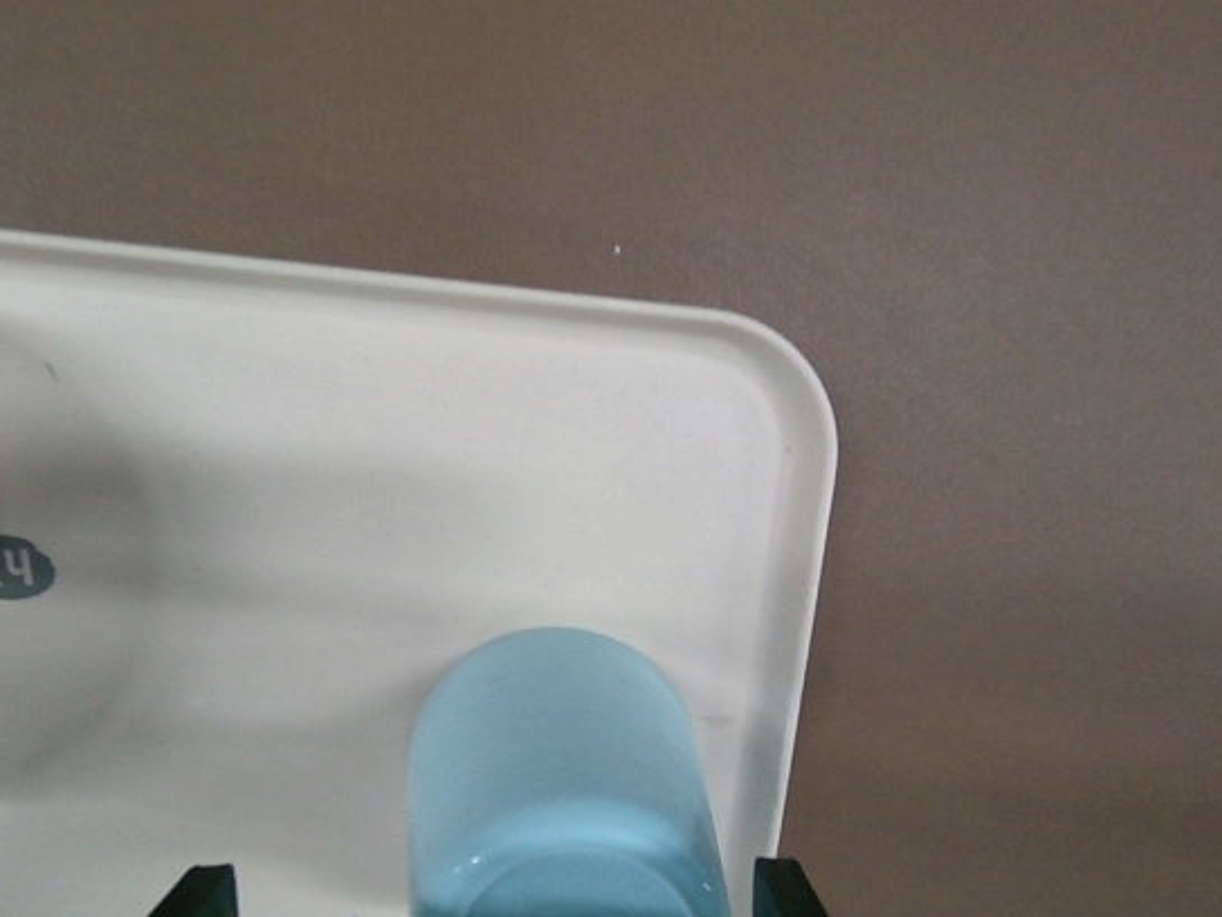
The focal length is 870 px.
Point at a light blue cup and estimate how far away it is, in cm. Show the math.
Pixel: (571, 900)
Edge pixels: (411, 858), (716, 850)
Apparent size = √((716 - 411)² + (858 - 850)²) = 305 px
Actual size ≈ 5.2 cm
Depth = focal length × actual size / apparent size = 870 × 5.2 / 305 = 14.8 cm
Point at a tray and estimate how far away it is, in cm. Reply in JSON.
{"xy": [281, 484], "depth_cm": 21.2}
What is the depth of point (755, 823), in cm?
23.3
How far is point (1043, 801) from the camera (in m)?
0.241
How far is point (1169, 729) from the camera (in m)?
0.240
